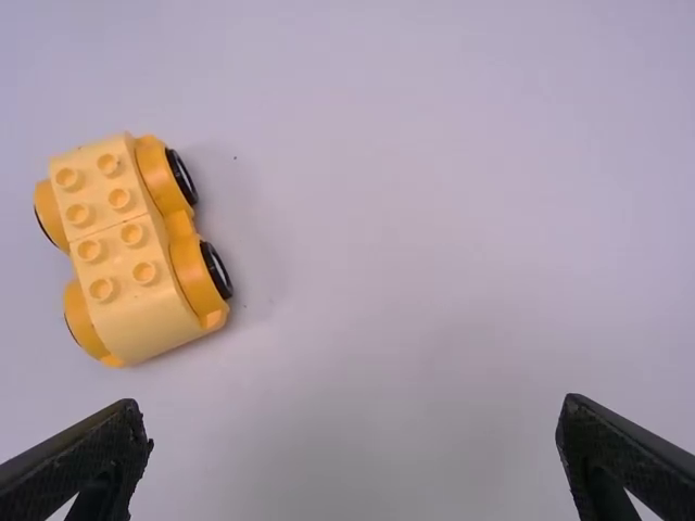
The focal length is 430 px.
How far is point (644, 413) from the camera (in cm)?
18.8
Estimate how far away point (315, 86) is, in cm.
22.4
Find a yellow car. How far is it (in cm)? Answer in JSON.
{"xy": [128, 250], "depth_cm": 15.7}
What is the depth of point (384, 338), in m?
0.19
